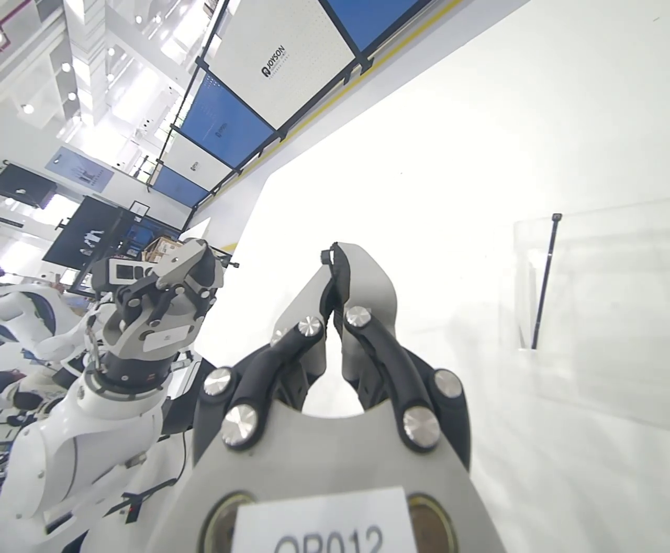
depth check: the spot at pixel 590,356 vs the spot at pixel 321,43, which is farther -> The spot at pixel 321,43
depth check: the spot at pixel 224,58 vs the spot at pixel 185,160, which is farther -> The spot at pixel 185,160
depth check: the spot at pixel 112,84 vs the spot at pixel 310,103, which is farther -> The spot at pixel 112,84
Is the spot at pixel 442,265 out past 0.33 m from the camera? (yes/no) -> No
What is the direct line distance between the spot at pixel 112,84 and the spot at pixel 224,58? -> Roughly 3.54 m
